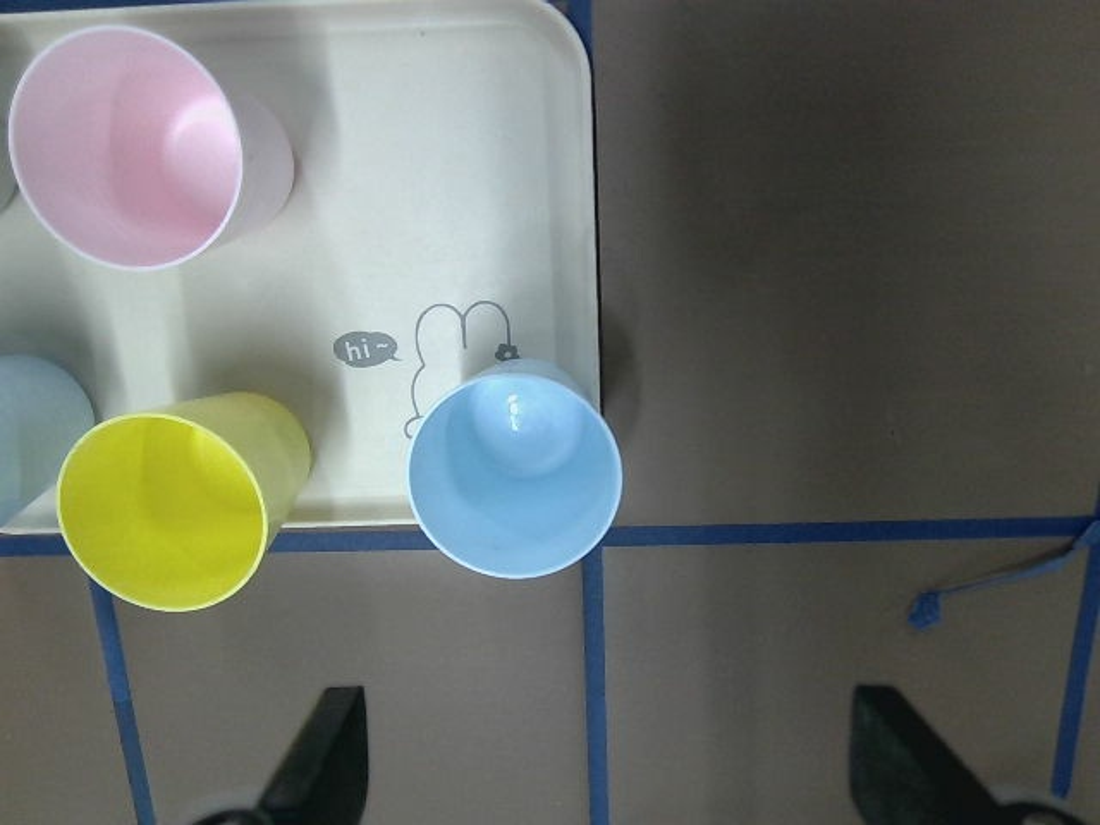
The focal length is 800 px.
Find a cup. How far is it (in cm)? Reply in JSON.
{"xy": [177, 494], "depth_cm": 33.6}
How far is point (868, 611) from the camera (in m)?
0.385
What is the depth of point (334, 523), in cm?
36.2
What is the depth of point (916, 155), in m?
0.331
